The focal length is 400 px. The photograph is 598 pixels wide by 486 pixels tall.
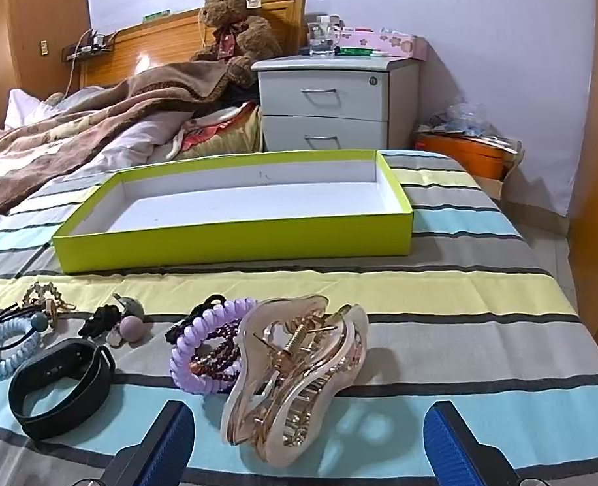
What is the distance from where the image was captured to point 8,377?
0.636ft

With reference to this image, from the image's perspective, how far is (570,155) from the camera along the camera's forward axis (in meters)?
1.193

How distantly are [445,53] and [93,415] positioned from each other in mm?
1475

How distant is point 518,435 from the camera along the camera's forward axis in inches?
5.75

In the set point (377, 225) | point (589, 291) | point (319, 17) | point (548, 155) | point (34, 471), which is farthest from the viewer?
point (319, 17)

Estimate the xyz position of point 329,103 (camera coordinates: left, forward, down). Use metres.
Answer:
(-0.082, 1.074, -0.391)

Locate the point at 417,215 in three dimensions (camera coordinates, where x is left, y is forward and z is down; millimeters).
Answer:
(-101, 337, -25)

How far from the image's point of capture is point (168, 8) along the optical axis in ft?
5.557

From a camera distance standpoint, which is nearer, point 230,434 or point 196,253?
point 230,434

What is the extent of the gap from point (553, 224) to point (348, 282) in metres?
1.419

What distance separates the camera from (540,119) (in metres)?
1.201

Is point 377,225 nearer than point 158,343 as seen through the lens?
No

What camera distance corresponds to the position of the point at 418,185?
1.297 ft

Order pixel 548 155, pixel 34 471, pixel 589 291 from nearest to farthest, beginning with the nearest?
pixel 34 471, pixel 589 291, pixel 548 155

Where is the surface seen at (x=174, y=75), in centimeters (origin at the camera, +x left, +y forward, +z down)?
(40.2, 120.0, -56.1)

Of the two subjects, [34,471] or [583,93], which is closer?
[34,471]

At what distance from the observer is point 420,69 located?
1.321 m

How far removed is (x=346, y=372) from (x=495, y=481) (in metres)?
0.091

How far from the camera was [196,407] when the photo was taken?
0.175 meters

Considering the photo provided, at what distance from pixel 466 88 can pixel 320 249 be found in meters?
1.293

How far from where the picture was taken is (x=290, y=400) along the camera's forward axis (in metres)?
0.141

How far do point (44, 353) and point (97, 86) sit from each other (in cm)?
217.2

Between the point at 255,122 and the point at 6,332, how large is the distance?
1074mm
